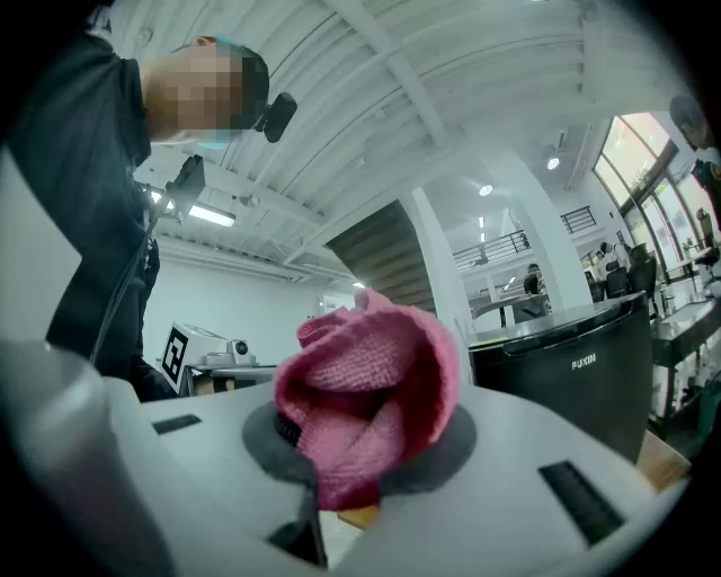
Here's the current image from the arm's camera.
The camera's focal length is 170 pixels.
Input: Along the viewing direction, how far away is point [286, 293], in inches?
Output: Estimated at 128.9 inches.
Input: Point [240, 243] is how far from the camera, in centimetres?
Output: The depth is 244.7 centimetres.
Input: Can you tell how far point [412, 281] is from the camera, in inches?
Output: About 110.1 inches from the camera.
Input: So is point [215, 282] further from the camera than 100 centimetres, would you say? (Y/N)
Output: Y
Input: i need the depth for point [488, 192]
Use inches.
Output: I'd estimate 165.4 inches.
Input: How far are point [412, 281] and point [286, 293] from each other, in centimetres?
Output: 241.2 centimetres or so.
